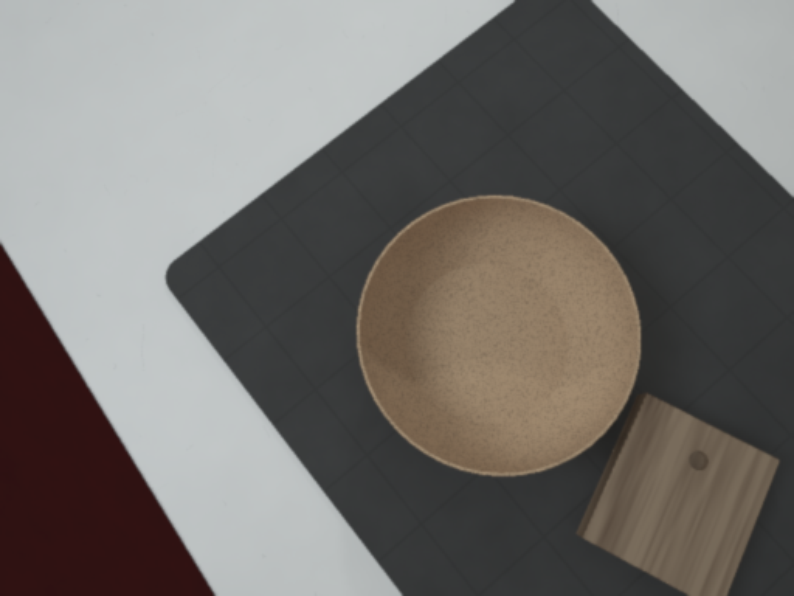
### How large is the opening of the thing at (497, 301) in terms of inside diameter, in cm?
about 15.8 cm

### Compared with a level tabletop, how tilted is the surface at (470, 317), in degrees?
about 0°

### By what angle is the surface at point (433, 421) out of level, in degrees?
about 43°

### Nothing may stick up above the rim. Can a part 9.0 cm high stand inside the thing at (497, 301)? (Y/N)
N

